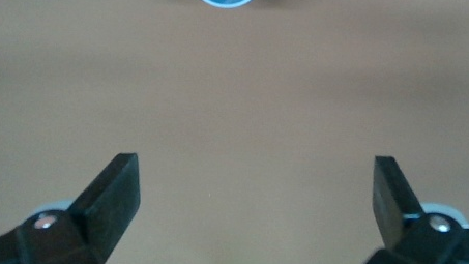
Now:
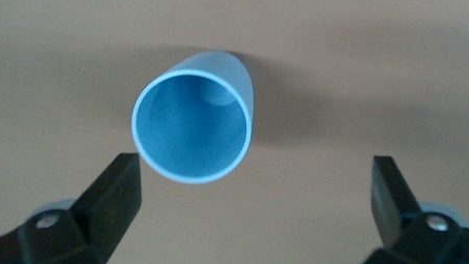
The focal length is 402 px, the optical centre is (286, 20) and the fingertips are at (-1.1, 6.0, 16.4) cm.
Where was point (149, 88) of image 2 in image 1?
out of view
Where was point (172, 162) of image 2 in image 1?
out of view
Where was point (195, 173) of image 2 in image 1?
[223, 1]
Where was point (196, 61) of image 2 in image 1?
out of view
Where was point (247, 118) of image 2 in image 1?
out of view
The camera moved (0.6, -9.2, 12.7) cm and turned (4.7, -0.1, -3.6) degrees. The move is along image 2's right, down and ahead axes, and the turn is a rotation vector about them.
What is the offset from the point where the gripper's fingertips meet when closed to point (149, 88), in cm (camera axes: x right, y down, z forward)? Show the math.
Match in image 1: out of view, so can't triangulate
Depth ≈ 26.5 cm
Right of the camera = (x − centre x) × depth / focal length = (149 − 286) × 26.5 / 402 = -9.0 cm
Down from the camera = (y − centre y) × depth / focal length = (88 − 20) × 26.5 / 402 = 4.5 cm
Offset = (right, down, depth) − fingertips = (-9.0, 4.5, 26.5) − (-1.1, 6.0, 16.4) = (-7.9, -1.5, 10.1) cm
Would the fingertips close on that exact spot? no
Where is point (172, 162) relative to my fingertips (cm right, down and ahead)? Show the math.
Match in image 1: out of view, so can't triangulate
Depth ≈ 27.9 cm
Right of the camera = (x − centre x) × depth / focal length = (172 − 286) × 27.9 / 402 = -7.9 cm
Down from the camera = (y − centre y) × depth / focal length = (162 − 20) × 27.9 / 402 = 9.9 cm
Offset = (right, down, depth) − fingertips = (-7.9, 9.9, 27.9) − (-1.1, 6.0, 16.4) = (-6.8, 3.9, 11.5) cm
Would the fingertips close on that exact spot? no
